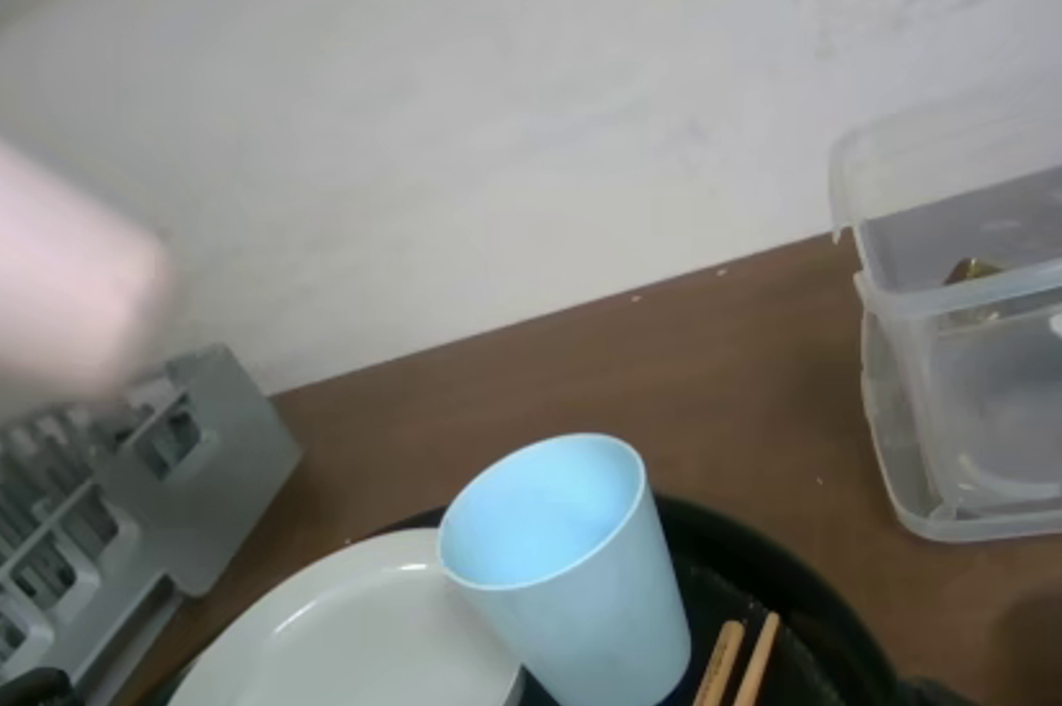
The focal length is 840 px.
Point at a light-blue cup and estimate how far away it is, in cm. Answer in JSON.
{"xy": [550, 529], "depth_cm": 32.5}
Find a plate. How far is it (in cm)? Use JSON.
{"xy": [344, 704], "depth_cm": 37.7}
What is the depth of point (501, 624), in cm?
27.8
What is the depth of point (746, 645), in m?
0.304
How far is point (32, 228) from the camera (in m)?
0.258
